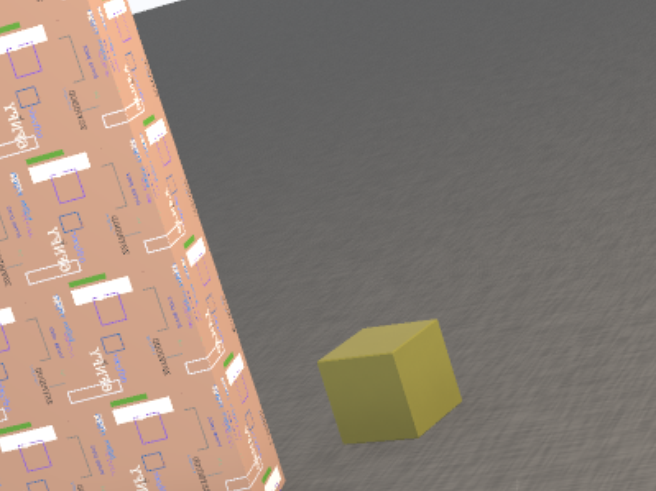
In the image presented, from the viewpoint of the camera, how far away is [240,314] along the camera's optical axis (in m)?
1.301

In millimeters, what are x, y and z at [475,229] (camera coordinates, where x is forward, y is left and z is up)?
(1336, -106, 12)

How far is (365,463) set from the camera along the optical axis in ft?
2.961

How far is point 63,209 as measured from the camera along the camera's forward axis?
84.0 centimetres

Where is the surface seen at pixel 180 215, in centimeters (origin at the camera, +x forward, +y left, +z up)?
(86.0, 6.8, 1.4)

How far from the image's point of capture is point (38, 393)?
0.866 m

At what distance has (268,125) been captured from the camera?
2242mm

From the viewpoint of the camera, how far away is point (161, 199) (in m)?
0.841

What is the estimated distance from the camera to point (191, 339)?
0.845 metres

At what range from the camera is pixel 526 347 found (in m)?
1.011

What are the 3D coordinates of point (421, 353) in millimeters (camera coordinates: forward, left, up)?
(926, -46, -54)

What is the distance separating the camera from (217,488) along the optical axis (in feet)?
2.827
